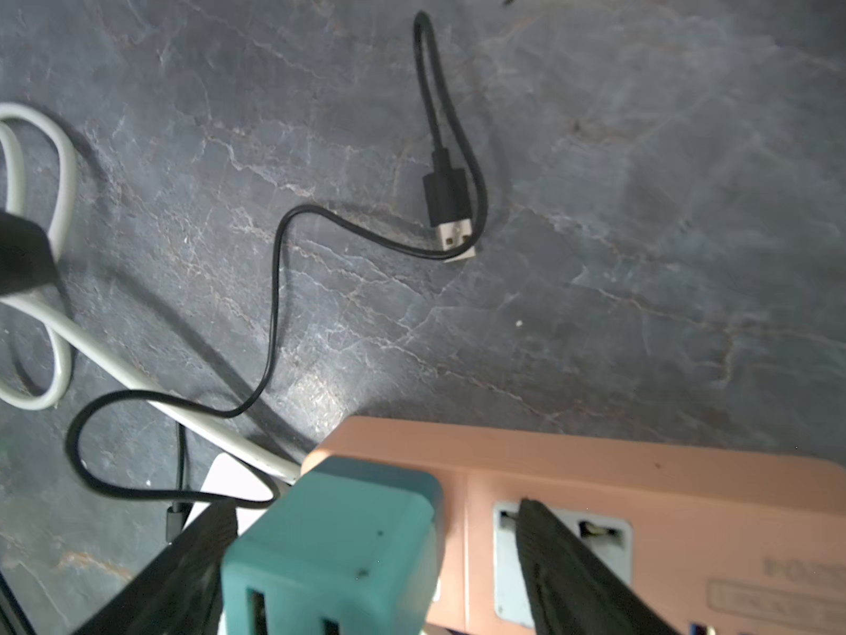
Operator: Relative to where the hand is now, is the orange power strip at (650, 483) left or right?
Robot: Right, I think.
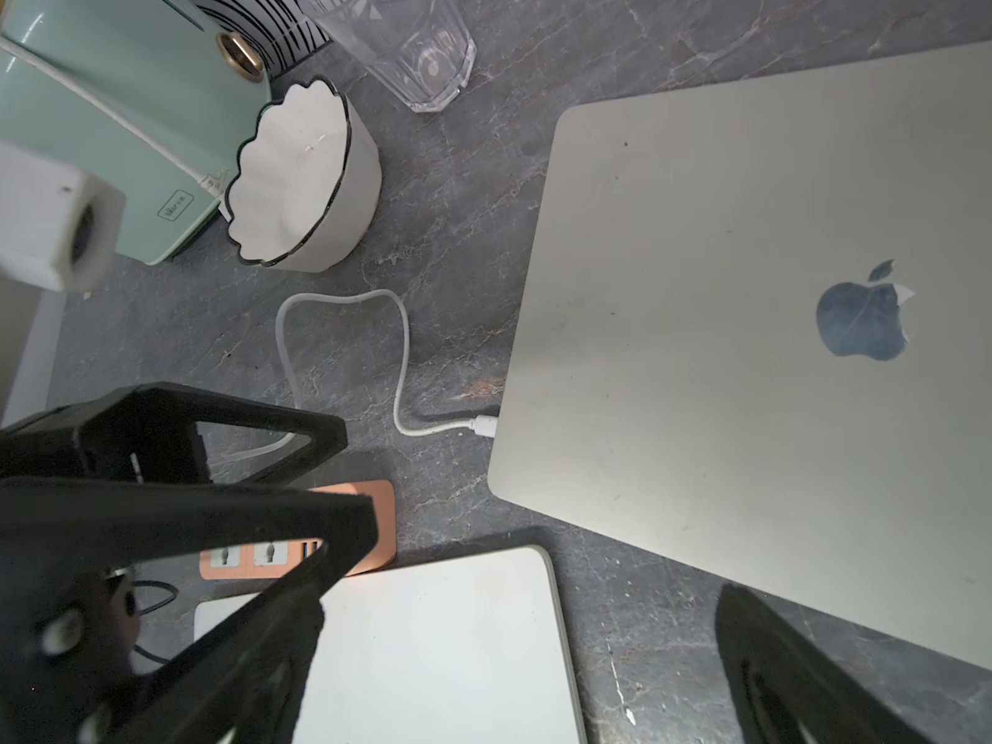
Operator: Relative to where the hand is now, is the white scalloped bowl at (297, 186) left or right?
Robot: Left, I think.
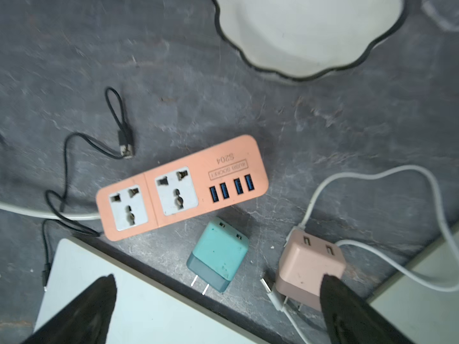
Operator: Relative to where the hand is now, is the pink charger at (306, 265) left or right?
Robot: Right, I think.
